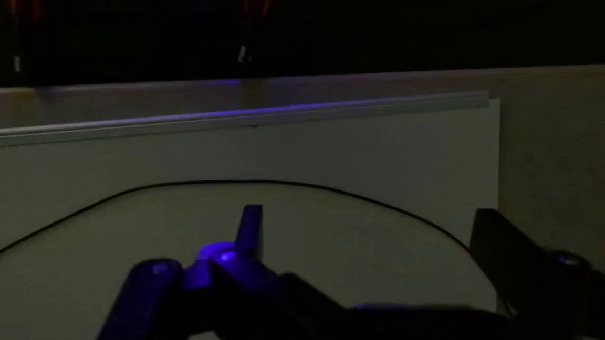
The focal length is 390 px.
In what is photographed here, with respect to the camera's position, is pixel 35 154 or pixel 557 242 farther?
pixel 557 242

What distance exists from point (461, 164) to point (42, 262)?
1.709 feet

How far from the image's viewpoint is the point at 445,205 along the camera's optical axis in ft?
1.586

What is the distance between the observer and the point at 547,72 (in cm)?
47.2

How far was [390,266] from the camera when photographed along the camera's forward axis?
49.3cm

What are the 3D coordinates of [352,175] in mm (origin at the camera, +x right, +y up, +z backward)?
(61, -7, -469)

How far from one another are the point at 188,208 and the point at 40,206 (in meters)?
0.170

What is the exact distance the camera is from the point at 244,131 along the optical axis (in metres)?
0.452

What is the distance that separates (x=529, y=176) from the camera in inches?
19.22

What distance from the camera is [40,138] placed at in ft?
1.441

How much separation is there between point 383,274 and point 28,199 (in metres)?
0.436

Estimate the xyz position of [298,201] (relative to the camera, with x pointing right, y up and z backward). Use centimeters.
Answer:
(-0.6, -3.8, -46.9)

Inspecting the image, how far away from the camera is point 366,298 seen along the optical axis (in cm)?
49.9

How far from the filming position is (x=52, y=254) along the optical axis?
1.503 ft

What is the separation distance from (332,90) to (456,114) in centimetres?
15.2

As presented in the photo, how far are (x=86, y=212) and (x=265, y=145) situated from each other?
226 millimetres

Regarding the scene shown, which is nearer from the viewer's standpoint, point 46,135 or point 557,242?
point 46,135

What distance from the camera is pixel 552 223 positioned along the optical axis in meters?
0.499

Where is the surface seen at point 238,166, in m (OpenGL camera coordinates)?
(-0.076, 0.005, -0.457)

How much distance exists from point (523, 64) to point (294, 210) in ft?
1.092
